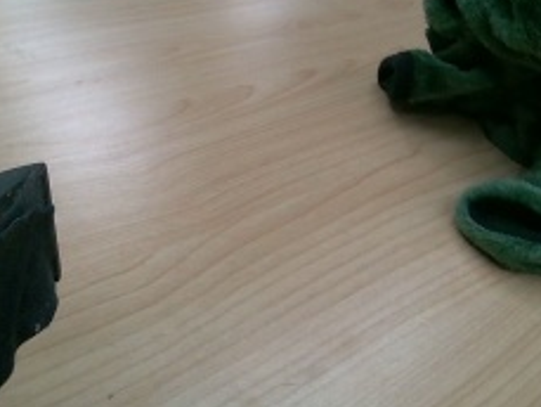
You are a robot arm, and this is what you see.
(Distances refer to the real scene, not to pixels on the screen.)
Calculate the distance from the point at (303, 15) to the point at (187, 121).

About 18.7cm

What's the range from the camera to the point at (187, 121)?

About 27.5cm

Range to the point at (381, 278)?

About 21.5cm

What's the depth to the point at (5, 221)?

About 7.3cm

